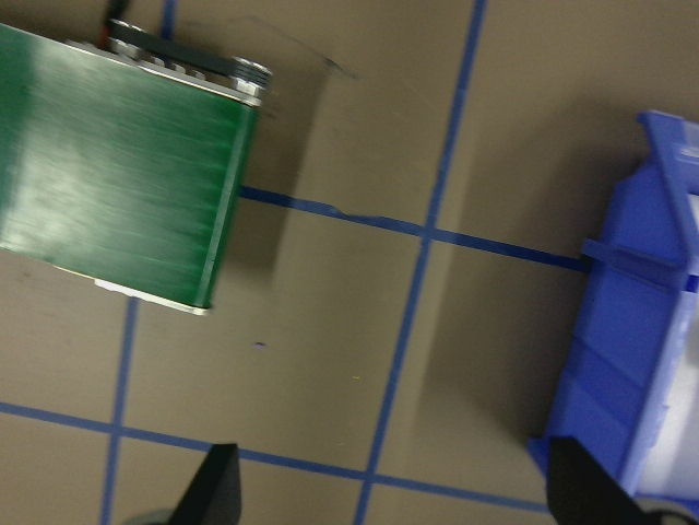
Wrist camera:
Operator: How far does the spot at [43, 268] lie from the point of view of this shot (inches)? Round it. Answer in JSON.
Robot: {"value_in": 17}
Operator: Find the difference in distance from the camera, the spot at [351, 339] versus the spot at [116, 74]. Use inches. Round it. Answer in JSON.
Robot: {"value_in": 4}
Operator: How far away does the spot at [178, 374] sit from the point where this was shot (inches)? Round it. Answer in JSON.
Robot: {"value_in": 18}
